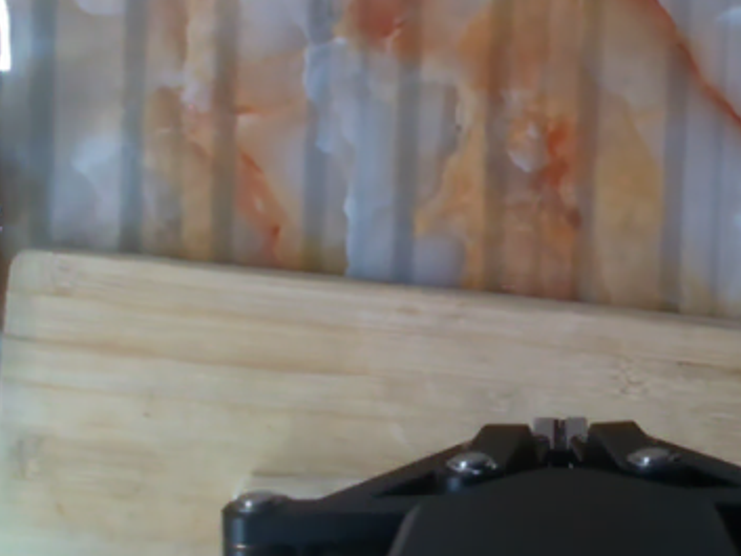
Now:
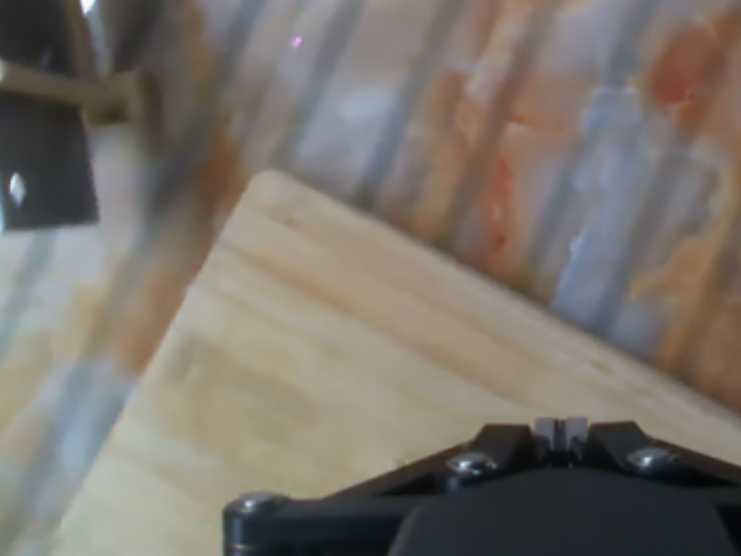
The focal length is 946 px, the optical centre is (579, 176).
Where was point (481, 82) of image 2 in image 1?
[195, 88]
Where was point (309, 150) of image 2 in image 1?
[60, 217]
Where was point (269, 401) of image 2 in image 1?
[113, 463]
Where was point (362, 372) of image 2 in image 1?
[188, 402]
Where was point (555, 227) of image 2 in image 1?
[323, 197]
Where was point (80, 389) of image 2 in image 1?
out of view
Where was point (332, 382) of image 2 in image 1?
[164, 423]
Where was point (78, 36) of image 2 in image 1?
out of view
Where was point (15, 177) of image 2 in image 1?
out of view
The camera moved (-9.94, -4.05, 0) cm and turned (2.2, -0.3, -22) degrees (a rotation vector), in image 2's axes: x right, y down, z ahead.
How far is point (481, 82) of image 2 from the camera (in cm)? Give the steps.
Match in image 1: (195, 88)
Lens distortion: small
Corrected for the turn = (195, 88) rotated by (-2.2, 0.3, 22) degrees = (256, -11)
Disparity in x = 256 - 481 = -225 px
Pixels from centre = 256 - 579 = -323 px
Depth = (focal length * move right - pixels from centre * move ahead) / disparity = (946 * (-9.94) - (-323) * 0) / (-225) = (-9403.24 - 0) / (-225) = -9403.24 / (-225) = 41.8 cm
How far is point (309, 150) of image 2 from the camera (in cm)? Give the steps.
Match in image 1: (60, 217)
Lens distortion: small
Corrected for the turn = (60, 217) rotated by (-2.2, 0.3, 22) degrees = (83, 57)
Disparity in x = 83 - 309 = -226 px
Pixels from centre = 83 - 579 = -496 px
Depth = (focal length * move right - pixels from centre * move ahead) / disparity = (946 * (-9.94) - (-496) * 0) / (-226) = (-9403.24 - 0) / (-226) = -9403.24 / (-226) = 41.6 cm
